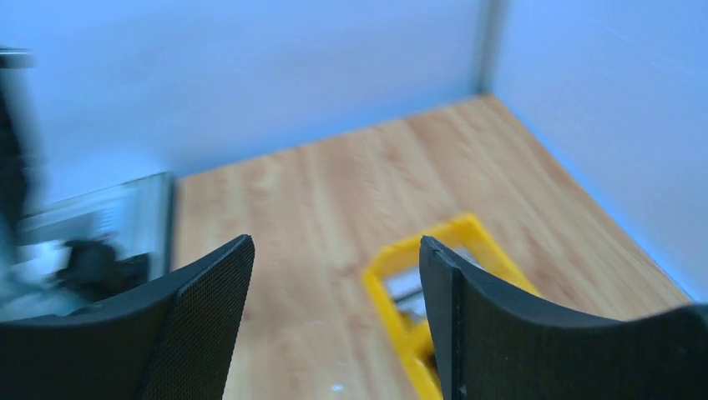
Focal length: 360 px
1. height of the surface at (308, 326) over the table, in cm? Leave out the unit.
0.0
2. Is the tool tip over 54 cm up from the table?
No.
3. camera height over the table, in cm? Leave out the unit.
50.1
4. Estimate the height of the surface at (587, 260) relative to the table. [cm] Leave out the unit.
0.0
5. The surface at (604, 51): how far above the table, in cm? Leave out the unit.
20.2
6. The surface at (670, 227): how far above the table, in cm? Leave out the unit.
5.4
